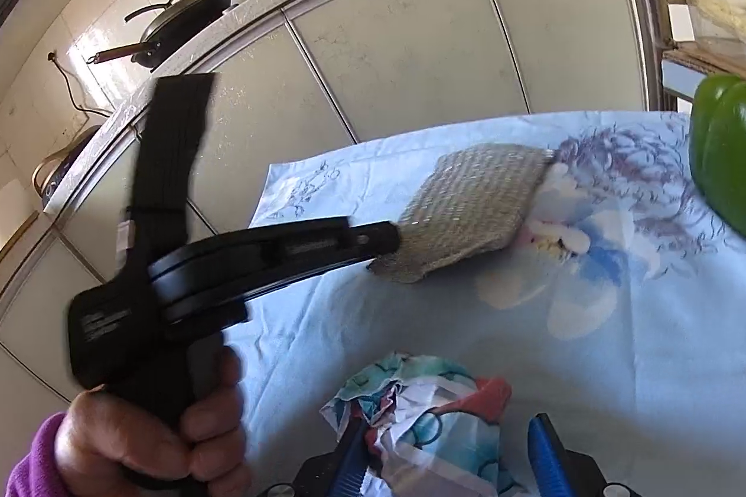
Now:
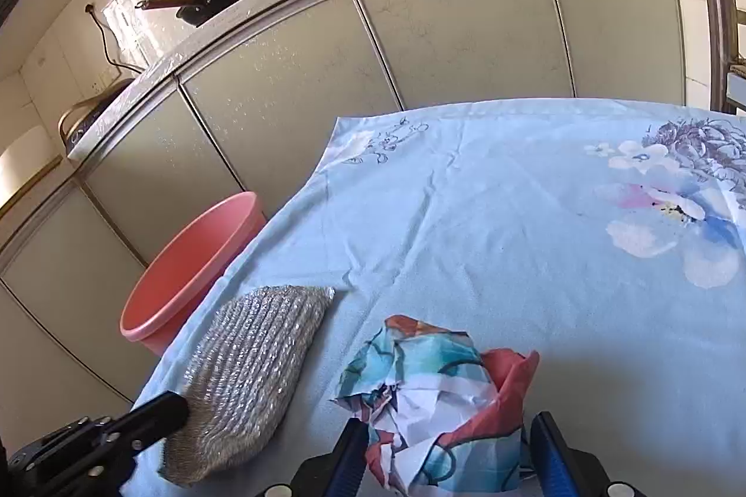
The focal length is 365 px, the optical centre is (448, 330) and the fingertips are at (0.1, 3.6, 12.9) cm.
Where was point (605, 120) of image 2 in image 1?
[502, 143]
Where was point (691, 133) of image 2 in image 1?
[596, 144]
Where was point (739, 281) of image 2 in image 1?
[613, 326]
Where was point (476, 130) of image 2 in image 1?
[381, 172]
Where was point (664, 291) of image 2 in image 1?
[526, 344]
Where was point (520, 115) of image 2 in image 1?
[421, 150]
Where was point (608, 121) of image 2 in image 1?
[505, 144]
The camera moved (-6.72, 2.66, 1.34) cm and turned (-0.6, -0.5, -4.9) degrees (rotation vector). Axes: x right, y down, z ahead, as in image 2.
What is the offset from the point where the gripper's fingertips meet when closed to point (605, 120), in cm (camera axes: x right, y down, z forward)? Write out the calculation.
Same point in image 1: (502, 143)
Lens distortion: too large to triangulate
Estimated depth ≈ 23.4 cm
Right of the camera ≈ 12.5 cm
Down from the camera ≈ -16.7 cm
From the fingertips = (right, down, depth) − fingertips = (12.5, -16.7, 23.4) − (0.1, 3.6, 12.9) = (12.4, -20.3, 10.5) cm
Between the fingers? no
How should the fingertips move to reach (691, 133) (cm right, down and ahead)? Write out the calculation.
Same point in image 1: (596, 144)
Lens distortion: too large to triangulate
Estimated depth ≈ 19.8 cm
Right of the camera ≈ 18.3 cm
Down from the camera ≈ -14.9 cm
From the fingertips = (right, down, depth) − fingertips = (18.3, -14.9, 19.8) − (0.1, 3.6, 12.9) = (18.2, -18.5, 6.9) cm
Between the fingers? no
